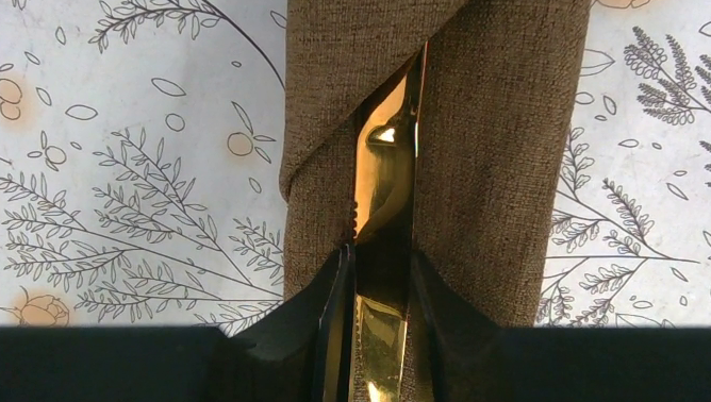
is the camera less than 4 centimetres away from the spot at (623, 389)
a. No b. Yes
b

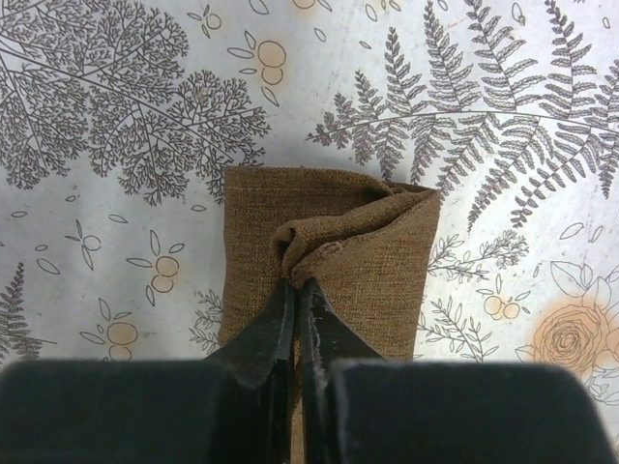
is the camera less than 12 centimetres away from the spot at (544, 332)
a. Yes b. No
b

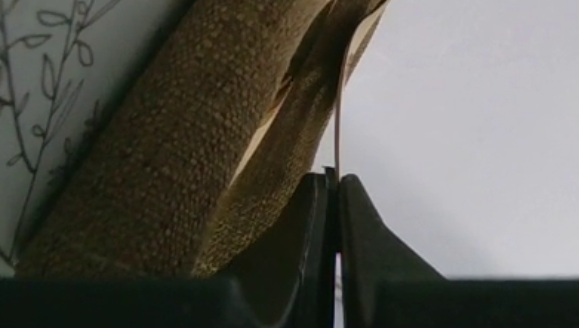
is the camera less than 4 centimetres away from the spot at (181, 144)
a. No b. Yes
a

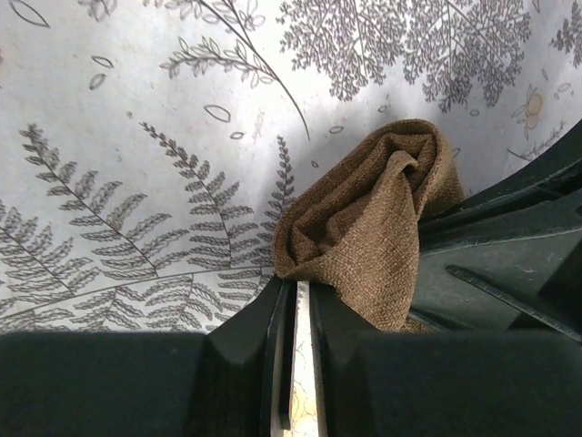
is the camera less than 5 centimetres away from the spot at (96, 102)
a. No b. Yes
a

